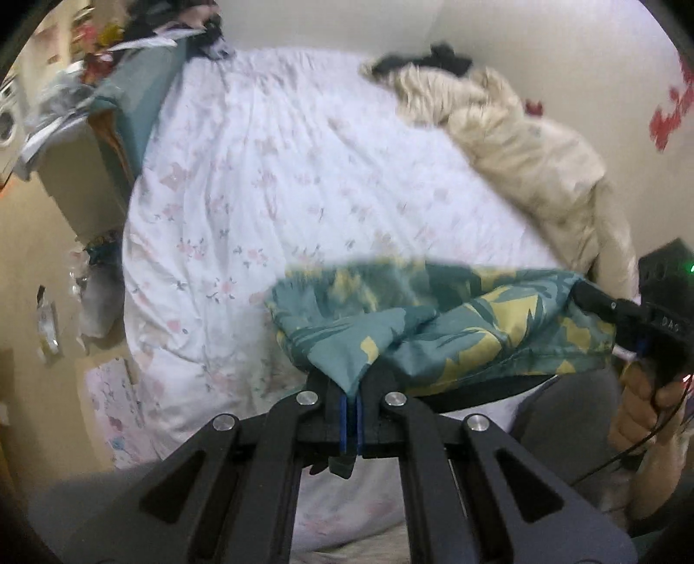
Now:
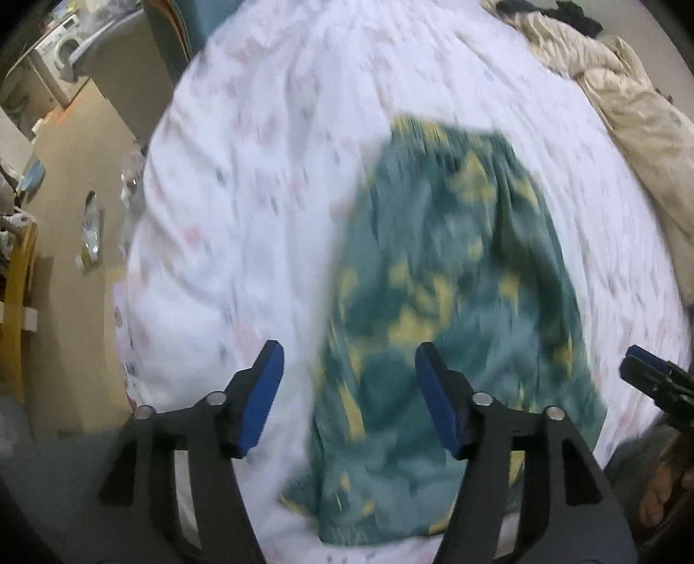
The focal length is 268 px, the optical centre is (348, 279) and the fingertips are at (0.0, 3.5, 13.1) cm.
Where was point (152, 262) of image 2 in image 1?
[151, 343]
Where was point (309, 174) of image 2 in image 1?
[232, 277]
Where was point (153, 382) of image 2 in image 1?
[171, 413]
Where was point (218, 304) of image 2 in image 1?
[198, 362]
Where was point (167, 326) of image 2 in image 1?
[173, 379]
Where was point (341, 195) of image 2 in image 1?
[254, 288]
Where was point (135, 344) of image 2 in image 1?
[151, 395]
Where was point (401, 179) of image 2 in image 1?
[292, 287]
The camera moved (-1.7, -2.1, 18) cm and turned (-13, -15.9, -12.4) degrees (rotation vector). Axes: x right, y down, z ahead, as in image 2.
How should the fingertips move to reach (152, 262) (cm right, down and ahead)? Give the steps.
Match in image 1: (151, 343)
Lens distortion: too large to triangulate
Depth by eye ≈ 19.8 cm
Right of the camera ≈ -18.2 cm
Down from the camera ≈ -1.5 cm
Offset = (right, down, depth) - fingertips = (-18.2, -1.5, 19.8) - (0.0, 3.5, 13.1) = (-18.2, -5.0, 6.7) cm
Between the fingers? no
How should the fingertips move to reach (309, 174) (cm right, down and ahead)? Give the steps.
Match in image 1: (232, 277)
Lens distortion: too large to triangulate
Depth by eye ≈ 25.4 cm
Right of the camera ≈ -4.0 cm
Down from the camera ≈ -10.6 cm
Offset = (right, down, depth) - fingertips = (-4.0, -10.6, 25.4) - (0.0, 3.5, 13.1) = (-4.0, -14.1, 12.3) cm
Between the fingers? no
